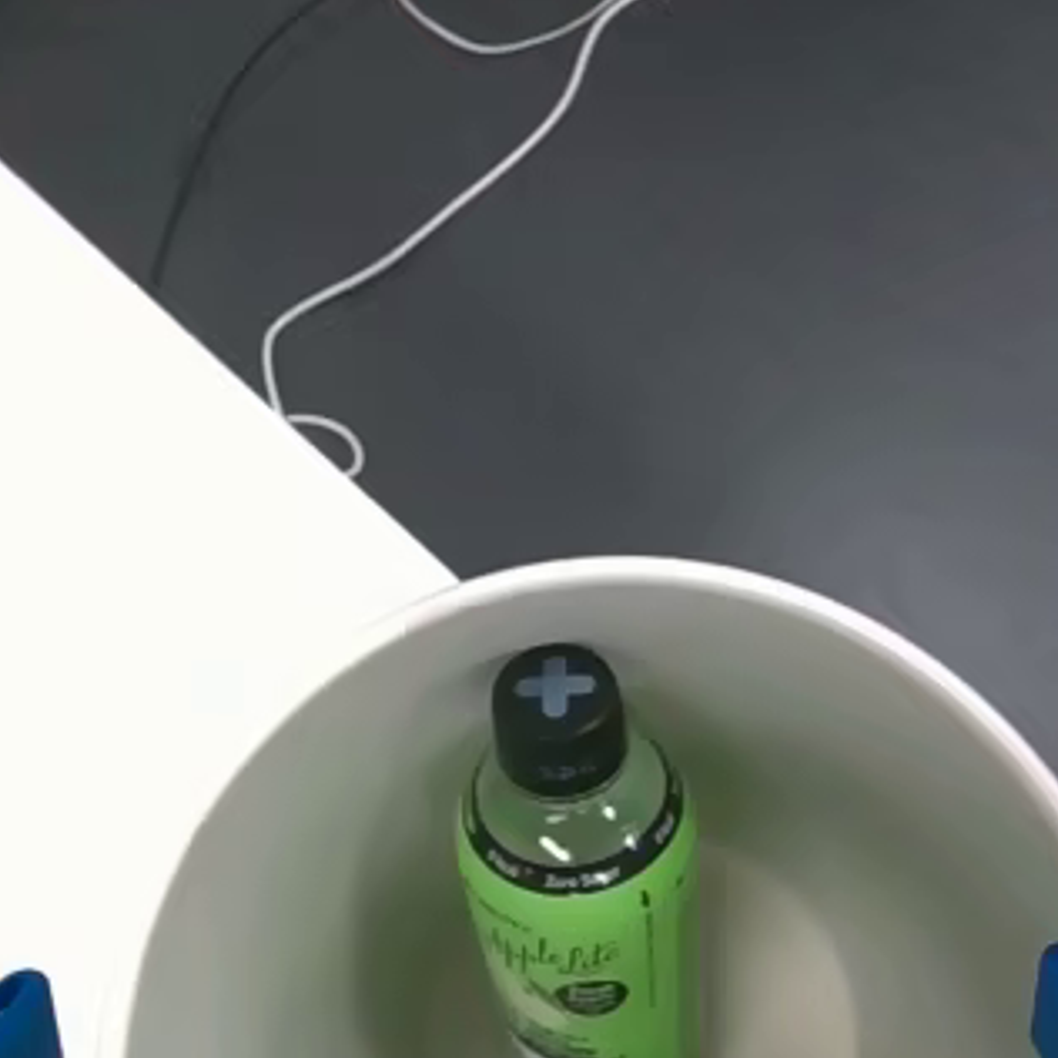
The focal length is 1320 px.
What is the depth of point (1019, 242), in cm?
135.2
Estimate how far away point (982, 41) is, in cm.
143.9
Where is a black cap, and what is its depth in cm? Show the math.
Location: (550, 721)
Edge pixels: (559, 644), (559, 795)
Size in pixels = 795 - 644 = 151 px
True size ≈ 3.5 cm
Distance from the camera = focal length * true size / size in pixels = 1320 * 3.5 / 151 = 30.6 cm
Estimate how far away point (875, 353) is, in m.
1.325
